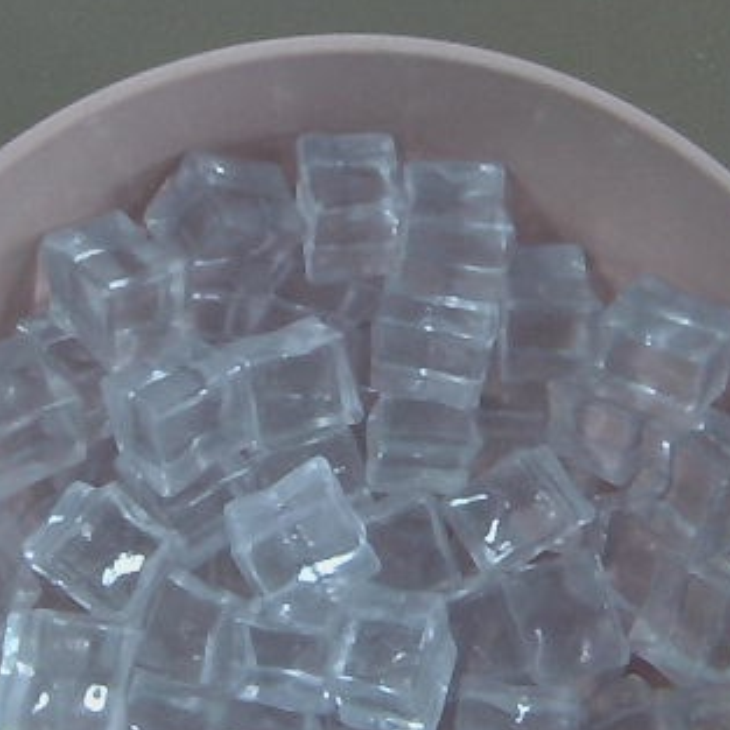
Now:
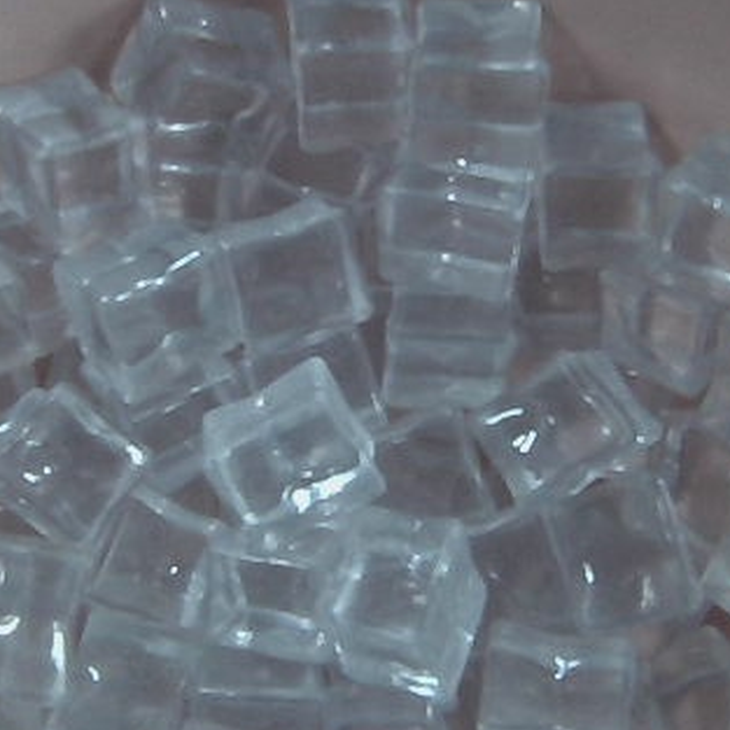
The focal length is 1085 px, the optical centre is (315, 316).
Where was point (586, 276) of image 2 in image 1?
[536, 385]
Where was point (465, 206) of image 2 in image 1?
[440, 334]
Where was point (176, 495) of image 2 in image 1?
[197, 572]
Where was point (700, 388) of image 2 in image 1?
[627, 479]
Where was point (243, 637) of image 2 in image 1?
[251, 691]
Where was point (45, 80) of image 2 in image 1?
[93, 221]
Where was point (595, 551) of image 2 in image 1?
[544, 614]
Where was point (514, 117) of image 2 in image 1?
[482, 262]
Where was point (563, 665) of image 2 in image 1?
[522, 711]
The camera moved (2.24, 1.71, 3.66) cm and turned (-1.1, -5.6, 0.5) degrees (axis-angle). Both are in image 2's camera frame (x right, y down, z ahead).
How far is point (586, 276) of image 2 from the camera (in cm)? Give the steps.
In image 1: (536, 385)
Lens distortion: small
With the camera's turn undone = (536, 385) rotated by (1.1, 5.6, -0.5) degrees = (649, 363)
Disparity in y = 363 − 276 = 87 px
Pixels from centre = 363 − 316 = 47 px
Depth = (focal length × move down − pixels from centre × move ahead) / disparity = (1085 × 1.71 − 47 × 3.66) / 87 = (1855.35 − 172.02) / 87 = 1683.33 / 87 = 19.3 cm
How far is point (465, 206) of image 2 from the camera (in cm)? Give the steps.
In image 1: (440, 334)
Lens distortion: small
With the camera's turn undone = (440, 334) rotated by (1.1, 5.6, -0.5) degrees = (549, 312)
Disparity in y = 312 − 206 = 106 px
Pixels from centre = 312 − 316 = -4 px
Depth = (focal length × move down − pixels from centre × move ahead) / disparity = (1085 × 1.71 − (-4) × 3.66) / 106 = (1855.35 − (-14.64)) / 106 = 1869.99 / 106 = 17.6 cm
